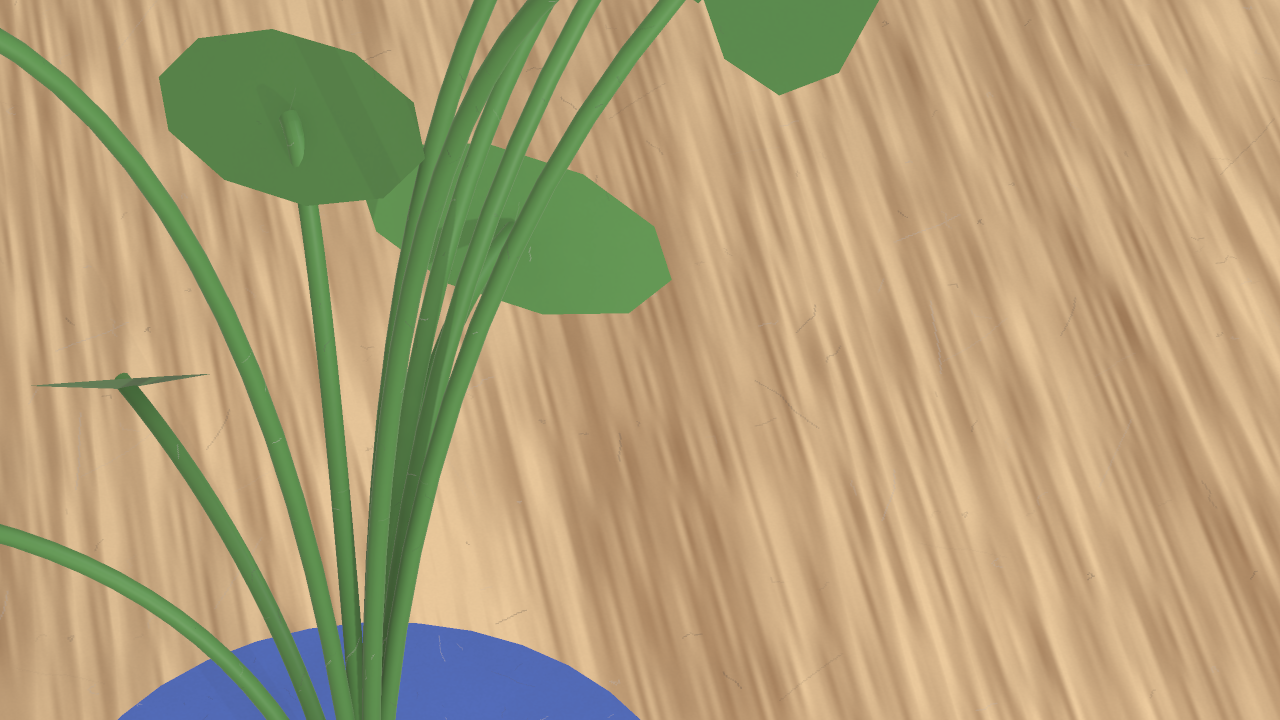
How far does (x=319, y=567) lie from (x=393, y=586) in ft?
0.081

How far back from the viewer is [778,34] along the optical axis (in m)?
0.757

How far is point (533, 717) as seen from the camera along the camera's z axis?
40.18 inches

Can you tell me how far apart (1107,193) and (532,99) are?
1.562 ft

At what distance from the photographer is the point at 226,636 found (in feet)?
3.994

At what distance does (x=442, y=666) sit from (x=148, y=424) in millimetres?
88

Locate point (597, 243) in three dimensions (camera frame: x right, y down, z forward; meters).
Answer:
(-0.009, -0.024, 0.942)

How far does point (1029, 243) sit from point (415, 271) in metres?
0.495

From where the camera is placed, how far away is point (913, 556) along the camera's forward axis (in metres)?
1.238

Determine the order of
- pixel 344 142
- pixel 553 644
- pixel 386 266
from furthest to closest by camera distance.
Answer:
pixel 386 266 → pixel 553 644 → pixel 344 142

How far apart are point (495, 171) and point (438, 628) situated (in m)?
0.141

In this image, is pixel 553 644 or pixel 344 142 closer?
pixel 344 142

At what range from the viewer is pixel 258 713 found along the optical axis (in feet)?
3.353

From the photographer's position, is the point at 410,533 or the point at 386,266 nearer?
the point at 410,533

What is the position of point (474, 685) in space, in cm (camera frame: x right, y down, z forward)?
(-3.7, 7.3, 102.8)

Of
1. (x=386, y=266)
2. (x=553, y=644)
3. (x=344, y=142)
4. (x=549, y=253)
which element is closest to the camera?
(x=344, y=142)

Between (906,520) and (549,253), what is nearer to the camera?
(549,253)

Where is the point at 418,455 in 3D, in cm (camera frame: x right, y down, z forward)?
(-4.5, 1.9, 92.8)

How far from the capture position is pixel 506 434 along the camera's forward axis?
1.274 meters

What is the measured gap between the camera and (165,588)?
1.231 meters

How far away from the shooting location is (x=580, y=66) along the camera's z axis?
1394mm

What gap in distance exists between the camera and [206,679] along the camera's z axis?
103.0cm

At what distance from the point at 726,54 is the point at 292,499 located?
0.193 metres
